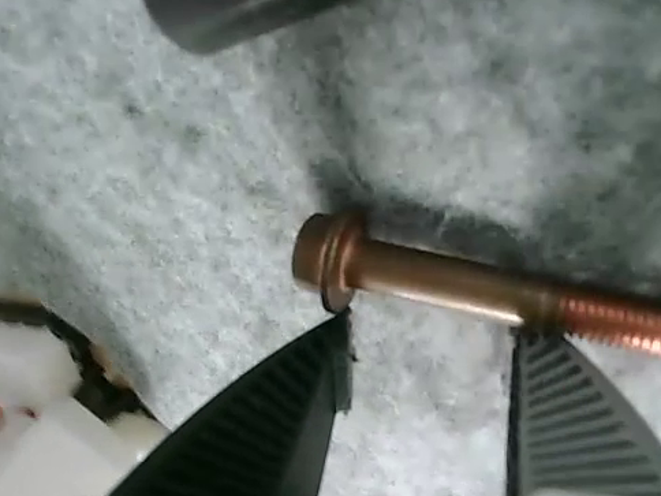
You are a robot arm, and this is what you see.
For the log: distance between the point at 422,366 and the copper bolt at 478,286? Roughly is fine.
2 in.
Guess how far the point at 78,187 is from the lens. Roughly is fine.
7 in.
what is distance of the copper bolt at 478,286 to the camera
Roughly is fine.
5 in.
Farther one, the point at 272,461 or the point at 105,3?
The point at 105,3.
